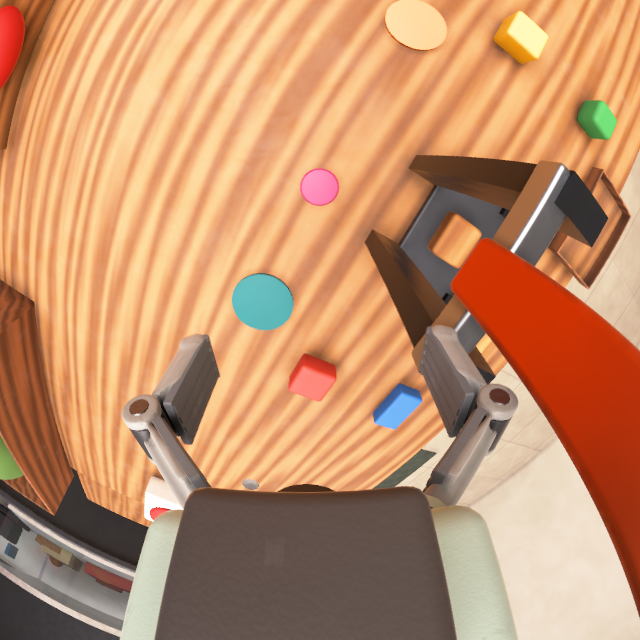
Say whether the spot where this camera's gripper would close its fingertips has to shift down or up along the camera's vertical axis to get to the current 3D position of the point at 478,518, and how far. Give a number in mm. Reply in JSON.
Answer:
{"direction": "down", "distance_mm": 24}

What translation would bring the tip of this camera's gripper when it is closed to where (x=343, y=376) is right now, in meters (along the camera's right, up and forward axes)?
(0.040, -0.080, 0.365)

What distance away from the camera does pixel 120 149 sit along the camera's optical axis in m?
0.31

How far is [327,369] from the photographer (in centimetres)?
46.3

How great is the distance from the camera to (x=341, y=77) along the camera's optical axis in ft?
0.91

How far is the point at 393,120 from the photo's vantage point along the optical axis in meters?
0.30

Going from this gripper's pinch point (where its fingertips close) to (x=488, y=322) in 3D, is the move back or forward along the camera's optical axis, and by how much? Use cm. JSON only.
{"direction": "back", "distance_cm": 3.0}

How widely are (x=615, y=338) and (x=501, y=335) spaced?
0.04 m

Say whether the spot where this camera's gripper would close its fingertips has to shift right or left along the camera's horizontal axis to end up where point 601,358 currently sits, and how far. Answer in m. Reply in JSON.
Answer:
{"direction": "right", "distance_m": 0.076}

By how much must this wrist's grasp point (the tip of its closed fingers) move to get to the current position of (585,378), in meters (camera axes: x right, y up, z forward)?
(0.072, -0.001, -0.077)

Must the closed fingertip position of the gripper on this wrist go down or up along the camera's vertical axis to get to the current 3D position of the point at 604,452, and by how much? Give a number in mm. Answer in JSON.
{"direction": "down", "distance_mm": 17}

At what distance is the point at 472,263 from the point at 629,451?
0.11m

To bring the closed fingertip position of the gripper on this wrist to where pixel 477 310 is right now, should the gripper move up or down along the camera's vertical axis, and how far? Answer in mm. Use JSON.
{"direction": "up", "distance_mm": 18}

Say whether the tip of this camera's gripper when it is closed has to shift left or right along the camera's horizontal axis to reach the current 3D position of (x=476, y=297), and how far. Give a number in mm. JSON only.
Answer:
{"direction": "right", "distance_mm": 68}

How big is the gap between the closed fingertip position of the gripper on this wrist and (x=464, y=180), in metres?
0.17

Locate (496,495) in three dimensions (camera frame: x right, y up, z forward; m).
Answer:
(1.778, -1.768, 2.337)

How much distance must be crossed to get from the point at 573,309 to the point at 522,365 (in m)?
0.03

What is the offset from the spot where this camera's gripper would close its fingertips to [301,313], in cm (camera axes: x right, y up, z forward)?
(-2.6, 2.4, 30.5)

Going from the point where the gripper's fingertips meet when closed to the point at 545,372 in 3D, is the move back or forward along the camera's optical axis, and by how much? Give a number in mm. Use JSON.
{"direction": "back", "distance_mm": 63}

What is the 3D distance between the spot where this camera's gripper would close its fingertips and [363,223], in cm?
28.1
